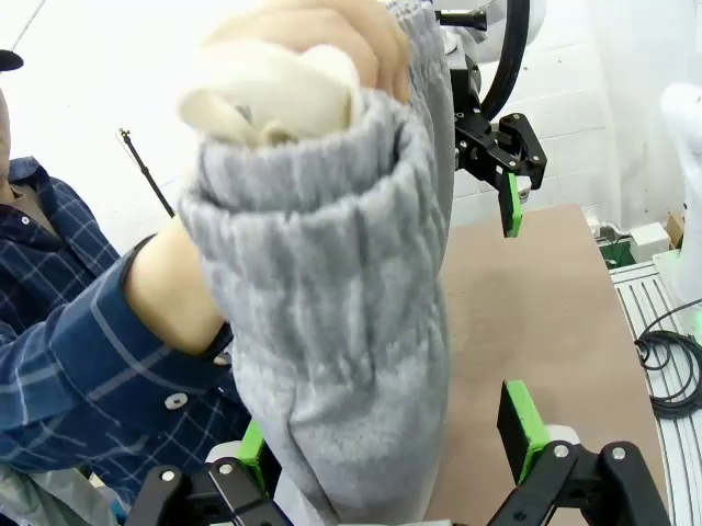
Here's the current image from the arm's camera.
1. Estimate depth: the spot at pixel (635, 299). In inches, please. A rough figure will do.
25 inches
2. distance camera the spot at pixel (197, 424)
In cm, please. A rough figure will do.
54 centimetres
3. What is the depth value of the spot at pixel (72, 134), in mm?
2013 millimetres
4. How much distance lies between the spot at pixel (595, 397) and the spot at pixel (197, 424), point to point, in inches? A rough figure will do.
22 inches
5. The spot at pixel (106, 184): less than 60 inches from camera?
nope
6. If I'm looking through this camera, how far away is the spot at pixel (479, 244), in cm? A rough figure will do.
76 centimetres
